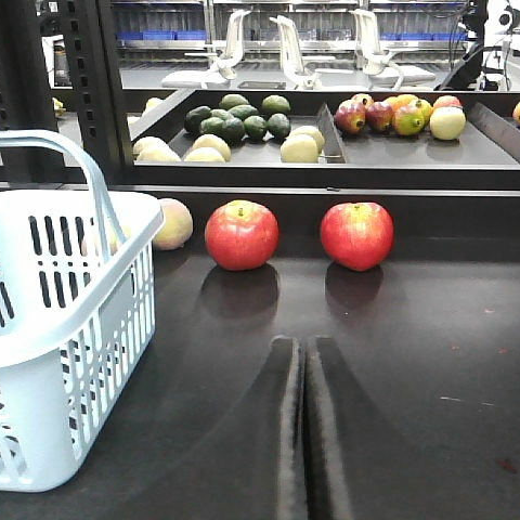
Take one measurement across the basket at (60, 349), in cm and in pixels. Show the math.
Physical span ≈ 25.5 cm
Edge pixels: (60, 135), (60, 483)
Span in pixels = 483 − 135 = 348 px
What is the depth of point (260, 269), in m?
0.734
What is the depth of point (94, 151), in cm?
83.4
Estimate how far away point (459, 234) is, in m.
0.828
